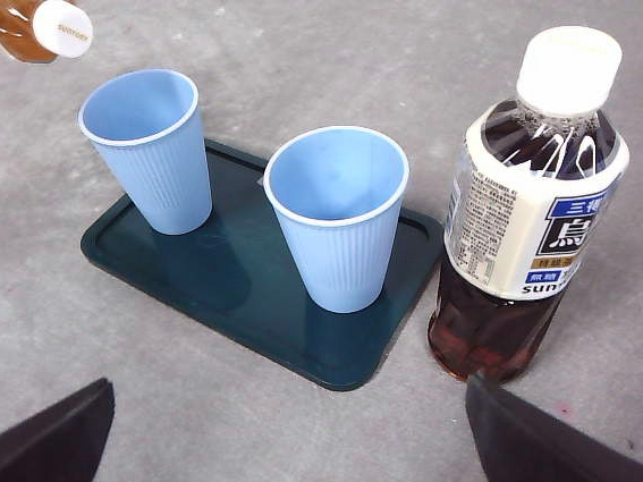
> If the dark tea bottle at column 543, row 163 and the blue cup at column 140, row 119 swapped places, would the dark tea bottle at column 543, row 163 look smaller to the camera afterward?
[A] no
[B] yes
B
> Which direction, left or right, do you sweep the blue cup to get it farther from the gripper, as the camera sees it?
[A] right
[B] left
B
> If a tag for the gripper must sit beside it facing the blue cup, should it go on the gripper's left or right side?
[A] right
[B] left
B
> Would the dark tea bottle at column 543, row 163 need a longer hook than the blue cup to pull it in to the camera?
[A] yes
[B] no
B
